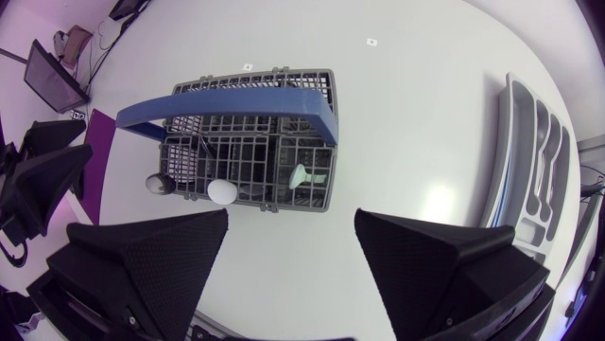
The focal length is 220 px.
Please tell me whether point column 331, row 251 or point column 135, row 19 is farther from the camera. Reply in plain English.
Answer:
That's point column 135, row 19.
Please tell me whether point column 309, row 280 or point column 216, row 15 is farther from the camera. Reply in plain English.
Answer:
That's point column 216, row 15.
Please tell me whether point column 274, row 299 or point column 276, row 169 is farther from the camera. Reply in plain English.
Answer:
That's point column 274, row 299.
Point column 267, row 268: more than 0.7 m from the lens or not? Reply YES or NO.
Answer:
NO.
